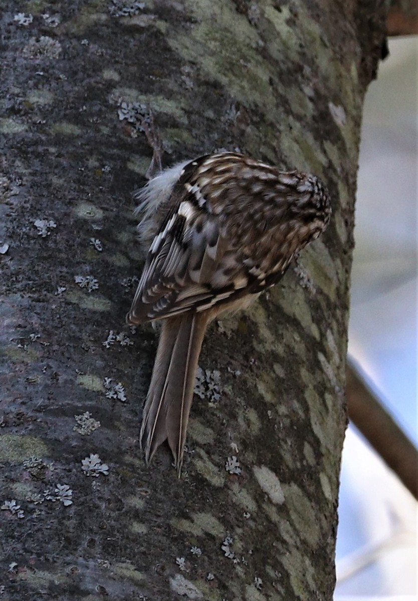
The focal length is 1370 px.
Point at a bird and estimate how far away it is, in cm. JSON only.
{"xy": [210, 265], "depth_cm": 44.1}
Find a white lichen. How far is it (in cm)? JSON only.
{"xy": [42, 48], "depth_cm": 42.6}
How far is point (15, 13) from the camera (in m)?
0.43
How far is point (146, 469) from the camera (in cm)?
37.0
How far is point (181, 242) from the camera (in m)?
0.45
